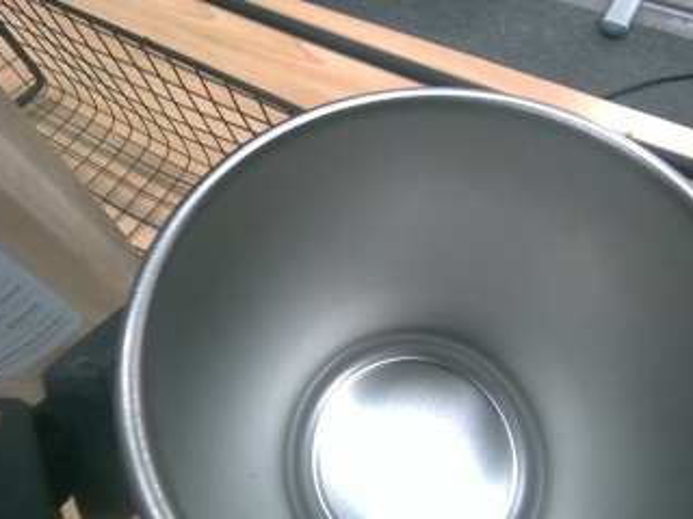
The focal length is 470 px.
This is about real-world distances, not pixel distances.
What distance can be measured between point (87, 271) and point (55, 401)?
4.51 inches

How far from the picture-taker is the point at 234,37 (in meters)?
0.295

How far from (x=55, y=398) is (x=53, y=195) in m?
0.108

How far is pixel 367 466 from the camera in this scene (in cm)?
10.9

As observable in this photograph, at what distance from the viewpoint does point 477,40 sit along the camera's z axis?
1.257 m

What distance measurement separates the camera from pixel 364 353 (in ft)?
0.397

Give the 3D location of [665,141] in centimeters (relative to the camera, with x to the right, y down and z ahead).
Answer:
(16.7, -6.2, 23.0)

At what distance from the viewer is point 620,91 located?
44.56 inches

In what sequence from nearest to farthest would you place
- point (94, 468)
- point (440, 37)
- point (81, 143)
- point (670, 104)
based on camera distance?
point (94, 468) → point (81, 143) → point (670, 104) → point (440, 37)

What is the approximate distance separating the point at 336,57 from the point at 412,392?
22.3cm

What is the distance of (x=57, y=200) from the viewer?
15.5 centimetres

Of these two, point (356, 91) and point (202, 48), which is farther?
point (202, 48)

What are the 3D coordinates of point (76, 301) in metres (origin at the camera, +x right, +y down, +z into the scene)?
(-0.090, 0.014, 0.166)

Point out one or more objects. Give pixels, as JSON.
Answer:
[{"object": "steel cup", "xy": [453, 325]}]

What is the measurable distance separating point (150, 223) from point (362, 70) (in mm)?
143

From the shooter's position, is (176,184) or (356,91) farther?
(356,91)

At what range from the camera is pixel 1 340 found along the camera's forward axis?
0.494 ft

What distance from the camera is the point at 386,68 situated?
266 mm
